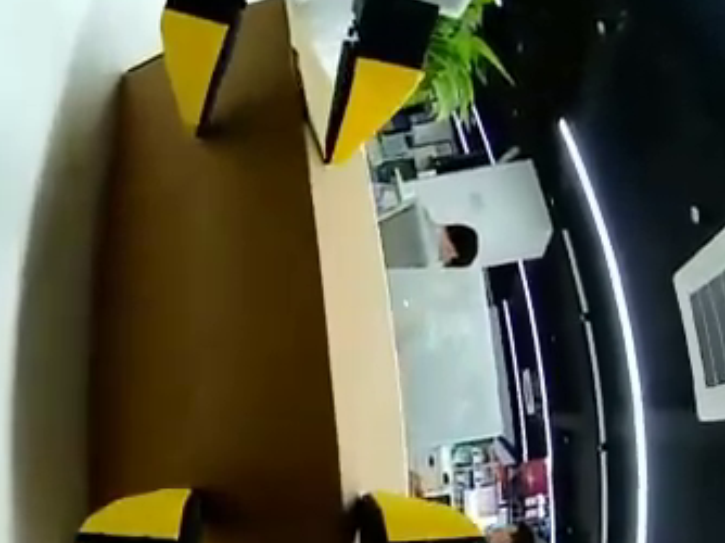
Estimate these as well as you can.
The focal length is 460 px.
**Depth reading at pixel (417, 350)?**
I'd say 1.12 meters.

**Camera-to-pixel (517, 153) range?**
It's 5.14 meters away.

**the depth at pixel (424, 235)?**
2.21 meters or so.

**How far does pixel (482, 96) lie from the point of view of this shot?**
Somewhere near 5.16 meters.

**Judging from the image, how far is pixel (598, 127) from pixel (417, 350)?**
I'd say 3.53 meters.

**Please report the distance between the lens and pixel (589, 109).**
About 3.64 meters.

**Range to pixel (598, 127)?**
Roughly 3.60 meters.

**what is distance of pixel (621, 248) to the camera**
3.69 meters from the camera.

